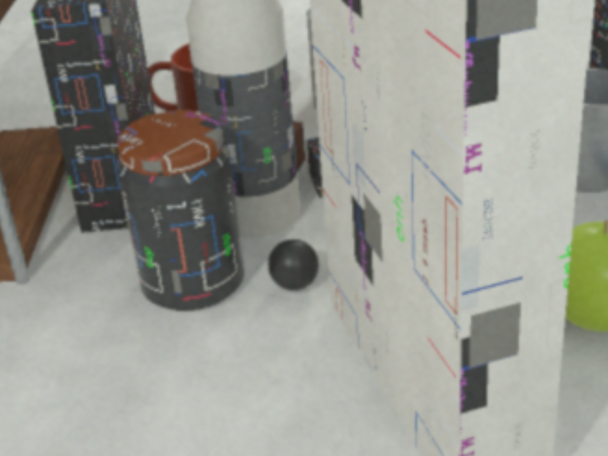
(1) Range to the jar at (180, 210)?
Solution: 65.9 cm
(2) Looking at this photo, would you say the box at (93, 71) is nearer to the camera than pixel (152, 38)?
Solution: yep
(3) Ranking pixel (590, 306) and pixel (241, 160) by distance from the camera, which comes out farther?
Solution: pixel (241, 160)
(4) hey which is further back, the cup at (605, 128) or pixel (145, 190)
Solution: the cup at (605, 128)
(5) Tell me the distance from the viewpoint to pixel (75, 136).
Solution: 76.3 cm
